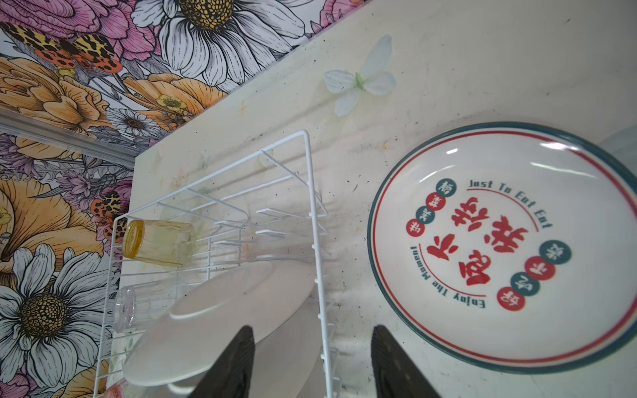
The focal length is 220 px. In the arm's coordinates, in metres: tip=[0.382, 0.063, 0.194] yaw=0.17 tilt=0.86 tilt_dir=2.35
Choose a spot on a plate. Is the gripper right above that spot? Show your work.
Plate: at (503, 226)
Where the gripper would land: (398, 291)
Gap right in the image ≈ 0.093 m
Gap up in the image ≈ 0.058 m
Image right, in the arm's axes = (cos(yaw), sin(yaw)) = (cos(0.17), sin(0.17)) = (0.986, 0.169)
Image up, in the arm's axes = (-sin(yaw), cos(yaw)) = (-0.169, 0.986)
Move = gap right × image right + gap up × image up = 0.093 × (0.986, 0.169) + 0.058 × (-0.169, 0.986) = (0.082, 0.073) m
New position = tip + move = (0.382, 0.063) + (0.082, 0.073) = (0.464, 0.136) m
Length of the move = √(0.082² + 0.073²) = 0.110 m
Lined up (within 0.02 m)? 0.110 ≥ 0.02, so no
